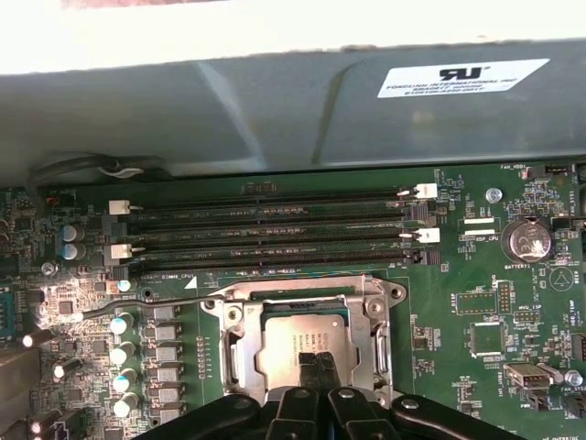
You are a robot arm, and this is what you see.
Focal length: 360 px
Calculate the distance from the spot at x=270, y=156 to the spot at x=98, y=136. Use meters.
0.064 m.
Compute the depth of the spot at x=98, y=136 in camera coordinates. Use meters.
0.115 m.
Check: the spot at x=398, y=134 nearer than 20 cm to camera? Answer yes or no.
Yes.
